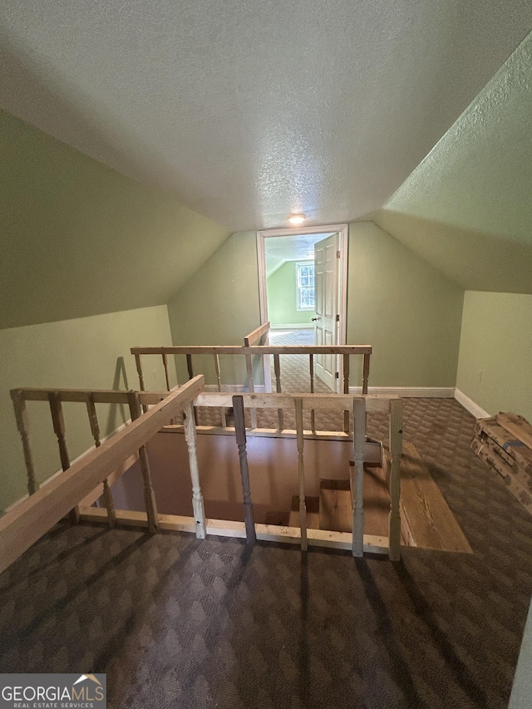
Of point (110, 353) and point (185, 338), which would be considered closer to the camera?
point (110, 353)

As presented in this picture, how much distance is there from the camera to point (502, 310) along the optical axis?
8.00 feet

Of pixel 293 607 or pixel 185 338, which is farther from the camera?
pixel 185 338

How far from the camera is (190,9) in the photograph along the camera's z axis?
63 cm

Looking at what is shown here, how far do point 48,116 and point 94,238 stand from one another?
0.82 metres

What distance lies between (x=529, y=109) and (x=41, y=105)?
1689mm

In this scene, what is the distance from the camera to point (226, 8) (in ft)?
2.06

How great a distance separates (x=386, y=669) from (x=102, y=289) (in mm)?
2795

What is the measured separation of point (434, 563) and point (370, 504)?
1.97 feet

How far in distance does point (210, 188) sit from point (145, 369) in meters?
2.18

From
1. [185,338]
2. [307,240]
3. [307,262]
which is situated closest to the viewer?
[185,338]

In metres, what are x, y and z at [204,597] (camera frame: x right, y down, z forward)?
(-0.27, 1.04, 1.14)

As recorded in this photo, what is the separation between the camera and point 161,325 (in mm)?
3574

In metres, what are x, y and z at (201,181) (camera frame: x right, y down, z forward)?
(-0.39, -1.06, 1.63)

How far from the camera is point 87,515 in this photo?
5.17ft

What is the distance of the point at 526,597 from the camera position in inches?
43.7

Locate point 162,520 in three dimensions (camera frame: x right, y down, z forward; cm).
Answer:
(-58, 93, 149)

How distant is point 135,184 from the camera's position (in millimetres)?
1596

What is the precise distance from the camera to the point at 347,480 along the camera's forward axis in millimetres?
2207

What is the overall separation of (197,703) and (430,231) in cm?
309

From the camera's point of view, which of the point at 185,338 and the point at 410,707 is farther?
the point at 185,338

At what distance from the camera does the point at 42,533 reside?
2.20 feet

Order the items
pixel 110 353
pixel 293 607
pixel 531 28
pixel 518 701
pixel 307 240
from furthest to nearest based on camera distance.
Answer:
pixel 307 240 > pixel 110 353 > pixel 293 607 > pixel 531 28 > pixel 518 701
